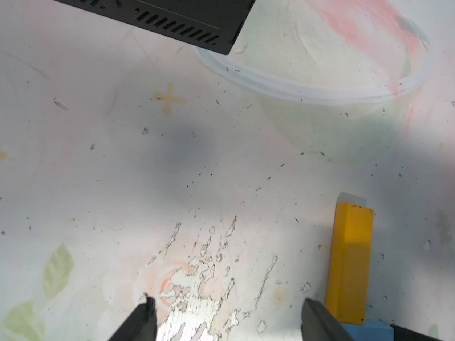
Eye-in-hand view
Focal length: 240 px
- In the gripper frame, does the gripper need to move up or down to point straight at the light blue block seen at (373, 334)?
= down
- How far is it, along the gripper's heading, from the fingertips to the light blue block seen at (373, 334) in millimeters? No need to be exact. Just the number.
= 56
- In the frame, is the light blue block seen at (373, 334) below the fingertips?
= yes
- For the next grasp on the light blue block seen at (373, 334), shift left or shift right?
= right
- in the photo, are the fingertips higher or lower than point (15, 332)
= higher
